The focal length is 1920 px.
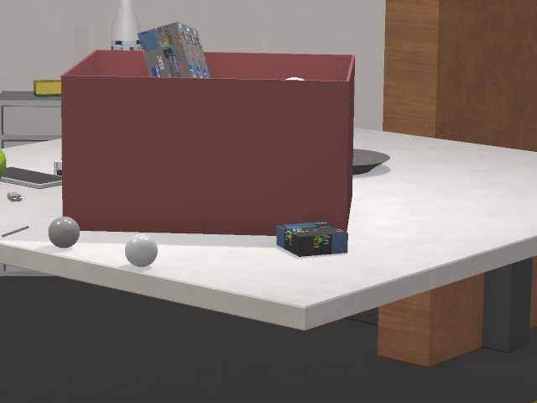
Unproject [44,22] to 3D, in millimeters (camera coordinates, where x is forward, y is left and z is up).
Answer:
(5700, 666, 533)

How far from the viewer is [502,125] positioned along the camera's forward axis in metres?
4.279

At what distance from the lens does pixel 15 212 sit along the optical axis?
281.8 cm

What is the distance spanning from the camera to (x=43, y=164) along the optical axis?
3.203 metres

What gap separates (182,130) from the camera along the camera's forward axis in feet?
8.736

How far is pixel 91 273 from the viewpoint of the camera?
251.7 cm

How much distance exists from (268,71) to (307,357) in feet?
4.678

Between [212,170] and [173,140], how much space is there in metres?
0.068

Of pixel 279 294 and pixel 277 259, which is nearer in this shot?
pixel 279 294

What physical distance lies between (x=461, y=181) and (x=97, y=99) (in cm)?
70.8

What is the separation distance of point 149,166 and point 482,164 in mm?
786

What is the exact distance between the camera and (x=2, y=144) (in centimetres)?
490.5

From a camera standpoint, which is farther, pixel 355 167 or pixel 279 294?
pixel 355 167

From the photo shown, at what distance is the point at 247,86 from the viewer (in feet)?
8.675

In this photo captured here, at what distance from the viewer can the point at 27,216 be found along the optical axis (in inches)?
110.05

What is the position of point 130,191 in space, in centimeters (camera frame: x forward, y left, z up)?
(268.5, 19.3, 1.5)

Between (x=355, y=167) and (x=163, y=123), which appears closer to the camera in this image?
(x=163, y=123)
